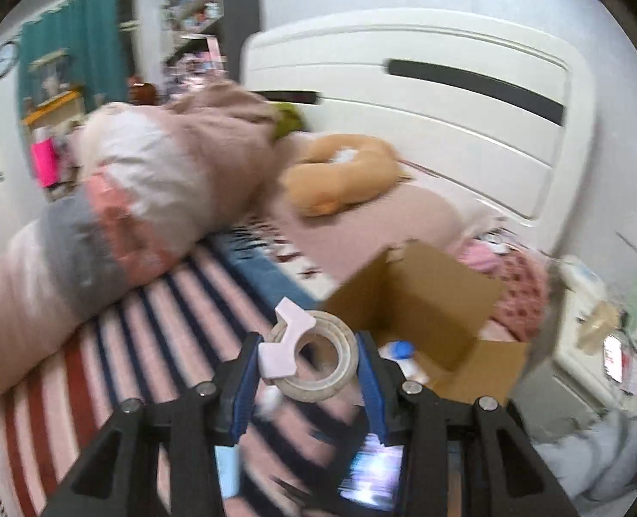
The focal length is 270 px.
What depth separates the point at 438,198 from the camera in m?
0.533

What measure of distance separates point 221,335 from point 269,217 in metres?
0.352

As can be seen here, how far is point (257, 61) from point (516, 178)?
1238mm

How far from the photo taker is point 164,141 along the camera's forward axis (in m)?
0.411

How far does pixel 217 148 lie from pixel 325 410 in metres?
0.531

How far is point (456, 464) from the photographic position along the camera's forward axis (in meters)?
0.149

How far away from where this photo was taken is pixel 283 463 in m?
0.264

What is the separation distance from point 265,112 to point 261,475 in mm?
765

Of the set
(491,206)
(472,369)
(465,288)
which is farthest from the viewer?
(491,206)

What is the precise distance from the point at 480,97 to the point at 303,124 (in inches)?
28.06

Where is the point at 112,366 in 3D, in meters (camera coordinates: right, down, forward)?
(-0.387, 0.200, 0.354)

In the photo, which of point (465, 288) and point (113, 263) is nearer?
point (465, 288)

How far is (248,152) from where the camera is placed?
0.554m

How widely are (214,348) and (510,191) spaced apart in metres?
0.762

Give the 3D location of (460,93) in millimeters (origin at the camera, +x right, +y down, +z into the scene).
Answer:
(379, -440, 524)

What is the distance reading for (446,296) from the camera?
0.312 metres

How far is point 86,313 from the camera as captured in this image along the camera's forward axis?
0.389m

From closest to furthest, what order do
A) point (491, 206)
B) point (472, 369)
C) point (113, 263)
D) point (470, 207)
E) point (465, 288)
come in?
point (472, 369)
point (465, 288)
point (113, 263)
point (470, 207)
point (491, 206)

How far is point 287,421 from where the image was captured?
31.4cm

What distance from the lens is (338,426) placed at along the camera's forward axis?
0.307 meters

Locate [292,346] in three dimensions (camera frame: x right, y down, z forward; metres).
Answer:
(-0.011, 0.039, 0.113)

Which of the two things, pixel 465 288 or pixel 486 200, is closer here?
pixel 465 288

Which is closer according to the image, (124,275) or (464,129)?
(124,275)
